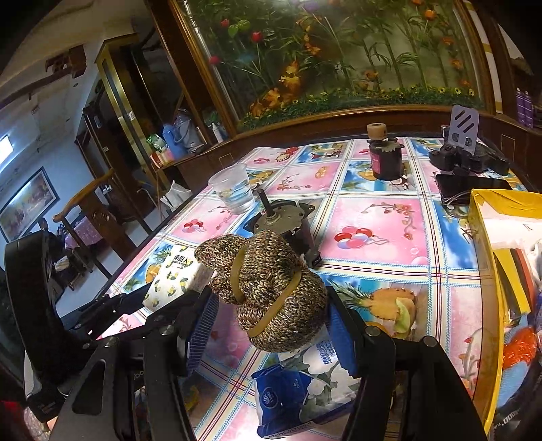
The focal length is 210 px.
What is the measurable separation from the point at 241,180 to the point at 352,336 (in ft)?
1.051

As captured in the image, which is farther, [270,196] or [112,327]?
[270,196]

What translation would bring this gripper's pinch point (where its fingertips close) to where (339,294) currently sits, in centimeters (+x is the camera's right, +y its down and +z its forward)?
(6.8, 2.1, 5.5)

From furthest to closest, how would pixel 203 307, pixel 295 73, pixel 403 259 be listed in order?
pixel 295 73, pixel 403 259, pixel 203 307

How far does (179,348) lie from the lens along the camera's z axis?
0.067 metres

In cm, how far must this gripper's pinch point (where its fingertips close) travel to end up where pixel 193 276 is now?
7.4

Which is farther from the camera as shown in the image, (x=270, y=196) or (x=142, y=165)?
(x=142, y=165)

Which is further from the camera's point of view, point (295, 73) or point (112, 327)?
point (295, 73)

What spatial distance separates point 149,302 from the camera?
6.58 inches

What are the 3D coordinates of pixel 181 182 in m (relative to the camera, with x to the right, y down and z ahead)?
(-0.890, -0.537, 1.986)

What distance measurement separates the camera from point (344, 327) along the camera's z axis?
7.7 cm

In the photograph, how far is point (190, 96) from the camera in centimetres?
132.2

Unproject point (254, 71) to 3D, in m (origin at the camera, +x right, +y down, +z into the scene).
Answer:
(-0.083, -1.089, 1.085)

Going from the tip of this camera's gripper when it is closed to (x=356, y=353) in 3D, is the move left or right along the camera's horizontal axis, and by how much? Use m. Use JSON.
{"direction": "right", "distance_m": 0.032}

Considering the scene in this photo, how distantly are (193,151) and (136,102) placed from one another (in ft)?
3.587

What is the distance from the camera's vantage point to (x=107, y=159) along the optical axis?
2718 millimetres

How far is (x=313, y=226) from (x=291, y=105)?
1.207 m

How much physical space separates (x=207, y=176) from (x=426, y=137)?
1560 mm

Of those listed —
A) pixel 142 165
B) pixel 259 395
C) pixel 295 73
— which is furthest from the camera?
pixel 142 165

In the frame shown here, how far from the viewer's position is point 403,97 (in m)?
0.794

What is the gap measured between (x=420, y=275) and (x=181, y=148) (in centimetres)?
189.1

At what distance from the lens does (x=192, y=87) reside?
128.8cm

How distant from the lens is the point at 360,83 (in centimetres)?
88.6

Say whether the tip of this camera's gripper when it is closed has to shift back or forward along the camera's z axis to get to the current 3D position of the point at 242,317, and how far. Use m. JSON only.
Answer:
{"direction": "back", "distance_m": 0.023}

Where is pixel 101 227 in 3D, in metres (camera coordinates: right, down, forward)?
(-0.900, -0.037, 0.869)

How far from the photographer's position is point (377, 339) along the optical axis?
65 mm

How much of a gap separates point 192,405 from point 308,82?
142.8 cm
